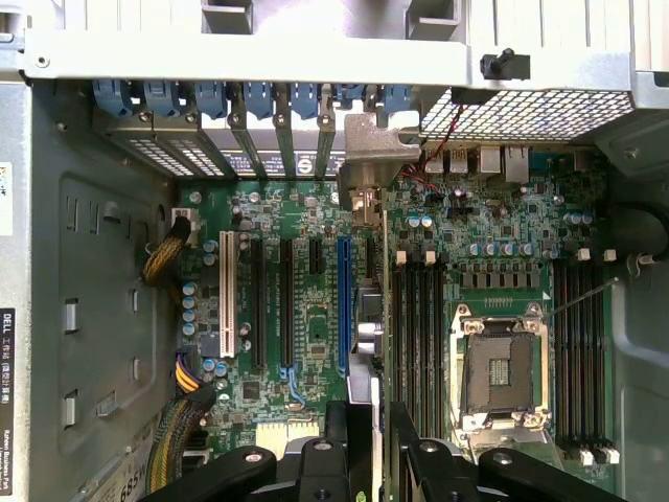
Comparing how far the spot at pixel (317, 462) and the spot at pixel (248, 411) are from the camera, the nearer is the spot at pixel (317, 462).
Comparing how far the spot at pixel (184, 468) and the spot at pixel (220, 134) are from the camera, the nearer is the spot at pixel (220, 134).
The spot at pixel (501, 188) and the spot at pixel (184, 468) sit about 0.300 m from each other.
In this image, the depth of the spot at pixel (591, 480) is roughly 0.306 m.
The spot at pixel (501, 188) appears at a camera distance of 0.308 m.
